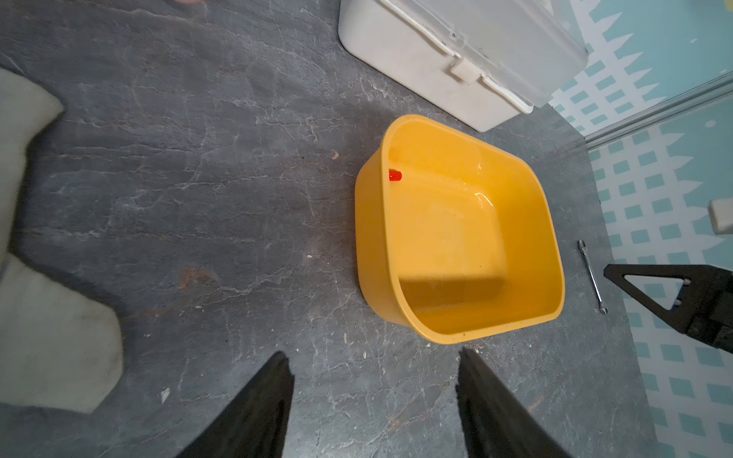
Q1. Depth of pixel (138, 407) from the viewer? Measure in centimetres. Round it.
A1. approx. 13 cm

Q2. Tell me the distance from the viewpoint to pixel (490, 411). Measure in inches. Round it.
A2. approx. 3 in

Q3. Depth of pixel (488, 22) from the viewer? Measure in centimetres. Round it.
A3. approx. 24 cm

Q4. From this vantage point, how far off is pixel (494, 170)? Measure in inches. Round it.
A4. approx. 12 in

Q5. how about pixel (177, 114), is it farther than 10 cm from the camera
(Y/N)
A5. Y

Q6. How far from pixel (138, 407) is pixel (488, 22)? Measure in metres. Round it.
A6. approx. 0.36 m

